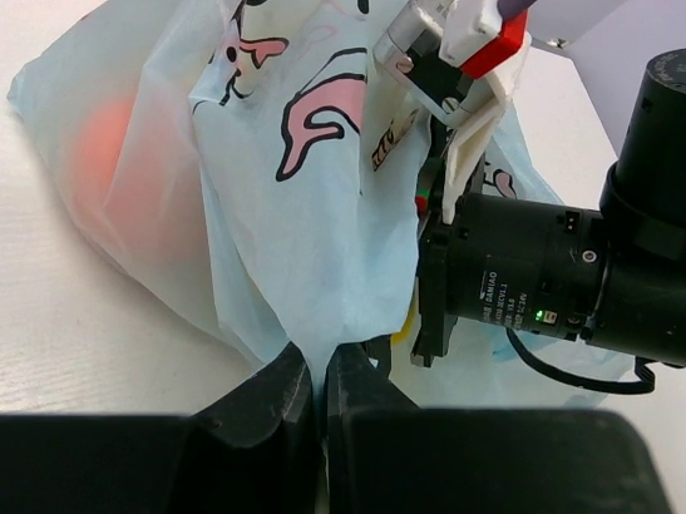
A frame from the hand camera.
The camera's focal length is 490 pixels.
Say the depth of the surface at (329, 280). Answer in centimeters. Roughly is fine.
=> It's about 12 cm away.
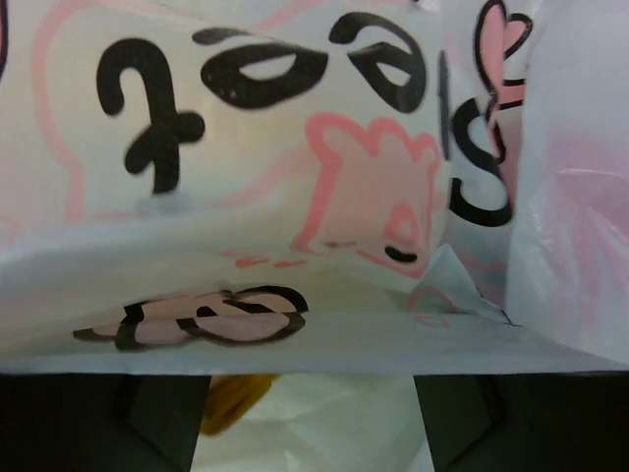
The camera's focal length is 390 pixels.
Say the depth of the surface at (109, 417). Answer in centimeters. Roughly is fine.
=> It's about 7 cm away.
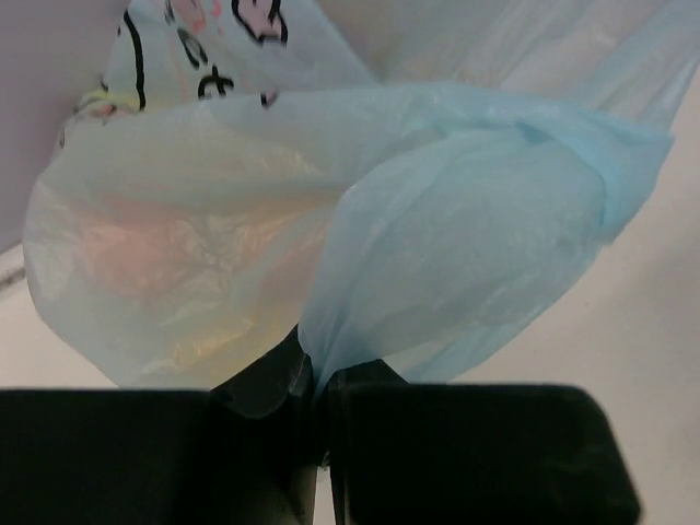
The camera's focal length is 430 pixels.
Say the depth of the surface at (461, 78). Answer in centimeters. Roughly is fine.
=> It's about 40 cm away.
